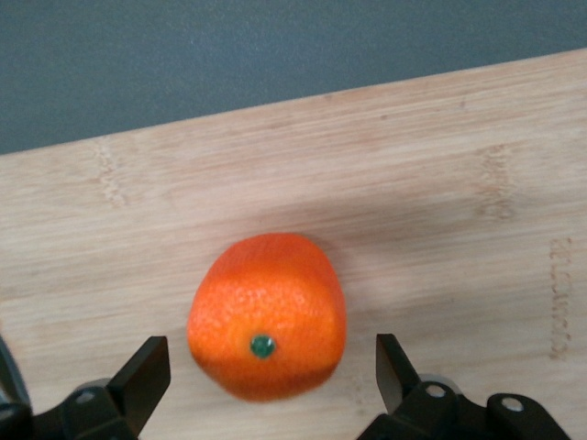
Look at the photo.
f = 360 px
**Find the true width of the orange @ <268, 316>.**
My estimate is 6.3 centimetres.

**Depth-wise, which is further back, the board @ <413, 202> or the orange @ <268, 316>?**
The board, it's more distant.

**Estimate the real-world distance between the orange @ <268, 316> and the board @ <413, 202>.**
Around 9.0 centimetres.

